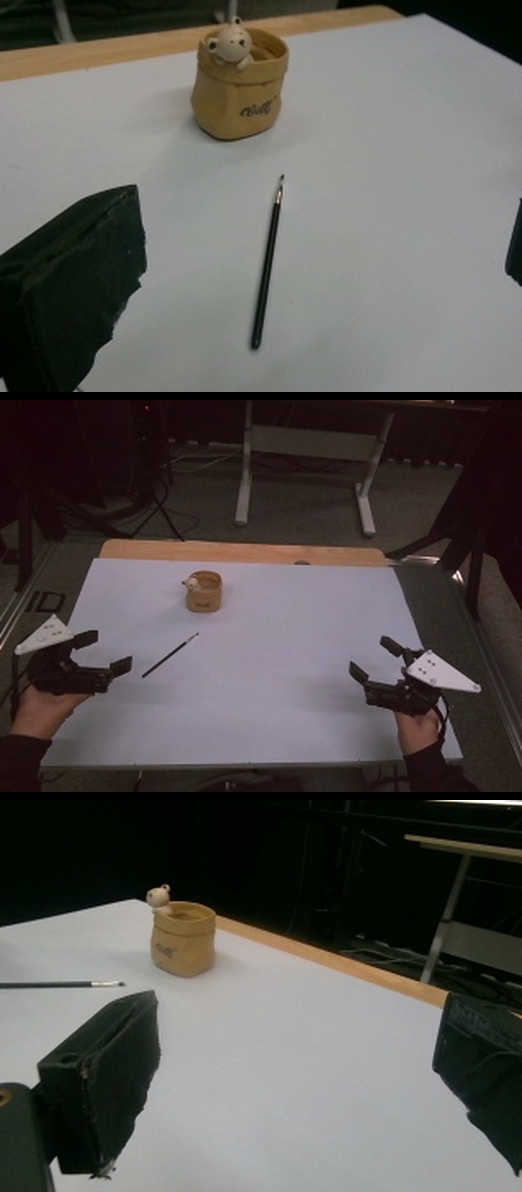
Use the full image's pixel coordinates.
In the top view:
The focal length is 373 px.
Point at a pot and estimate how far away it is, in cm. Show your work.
Pixel: (240, 84)
Edge pixels: (227, 139), (248, 28)
Span in the image = √((248 - 227)² + (139 - 28)²) = 113 px
Real span ≈ 9.8 cm
Distance = focal length × real span / span in the image = 373 × 9.8 / 113 = 32.3 cm
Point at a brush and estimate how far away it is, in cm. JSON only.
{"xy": [267, 260], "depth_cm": 25.8}
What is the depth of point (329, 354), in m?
0.222
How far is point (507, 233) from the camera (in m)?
0.326
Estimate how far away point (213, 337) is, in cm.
21.7
